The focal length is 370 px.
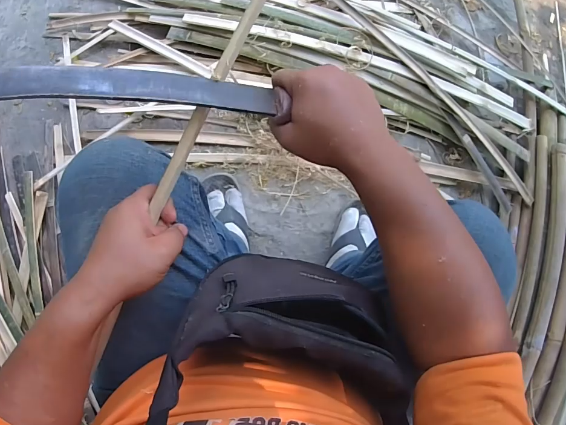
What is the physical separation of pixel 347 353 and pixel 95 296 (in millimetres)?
211

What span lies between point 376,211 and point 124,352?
0.309 metres

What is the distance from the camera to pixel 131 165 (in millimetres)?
370

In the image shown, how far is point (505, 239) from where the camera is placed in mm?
369

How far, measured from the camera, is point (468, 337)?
271 millimetres

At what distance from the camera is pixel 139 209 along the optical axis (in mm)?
316

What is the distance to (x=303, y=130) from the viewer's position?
0.324 metres

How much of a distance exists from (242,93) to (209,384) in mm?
259

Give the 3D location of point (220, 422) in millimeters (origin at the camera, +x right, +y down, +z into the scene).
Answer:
(-41, 159, 247)

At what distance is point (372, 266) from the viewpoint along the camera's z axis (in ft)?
1.377

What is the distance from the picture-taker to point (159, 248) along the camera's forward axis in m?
0.315

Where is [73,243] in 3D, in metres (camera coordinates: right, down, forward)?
(-0.222, 0.031, 0.350)

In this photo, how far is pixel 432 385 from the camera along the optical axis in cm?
28.6

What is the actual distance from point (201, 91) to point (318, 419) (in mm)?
297

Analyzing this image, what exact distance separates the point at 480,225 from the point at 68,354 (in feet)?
1.394

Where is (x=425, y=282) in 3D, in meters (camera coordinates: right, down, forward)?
(0.120, 0.054, 0.289)

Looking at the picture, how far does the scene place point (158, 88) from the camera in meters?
0.288
